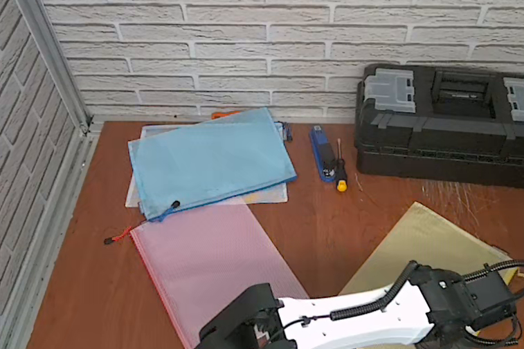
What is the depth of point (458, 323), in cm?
56.9
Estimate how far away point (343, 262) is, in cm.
98.4
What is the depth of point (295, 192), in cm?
109.9
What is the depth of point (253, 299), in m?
0.516
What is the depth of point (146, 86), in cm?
119.2
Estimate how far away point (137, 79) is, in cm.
118.0
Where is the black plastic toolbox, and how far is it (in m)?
(468, 126), 0.998 m
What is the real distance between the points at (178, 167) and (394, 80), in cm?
51.4
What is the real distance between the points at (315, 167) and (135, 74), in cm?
47.2
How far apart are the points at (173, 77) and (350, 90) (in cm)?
41.8
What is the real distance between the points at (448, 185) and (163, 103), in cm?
70.6
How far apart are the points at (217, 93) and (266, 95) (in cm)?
11.7
